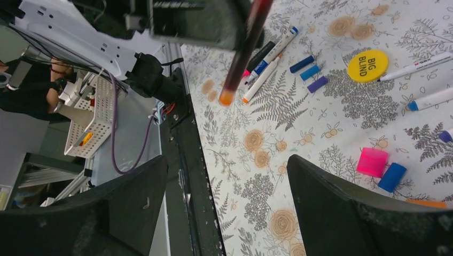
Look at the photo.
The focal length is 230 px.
1. If the gripper moves 8 centimetres in the direction it points, is it still short of the yellow disc, or not?
Options: No | Yes
Yes
2. The yellow disc, relative to the gripper: left side or right side?
Options: left | right
right
3. Which way is the purple cap at (320, 82) from the fingertips, left or right, and how far?
Options: 14.1 centimetres to the left | 14.1 centimetres to the right
14.1 centimetres to the right
4. What's the approach-axis offset to the purple cap at (320, 82) from the fingertips?
Options: 20.2 centimetres | 29.9 centimetres | 65.2 centimetres | 44.2 centimetres
20.2 centimetres
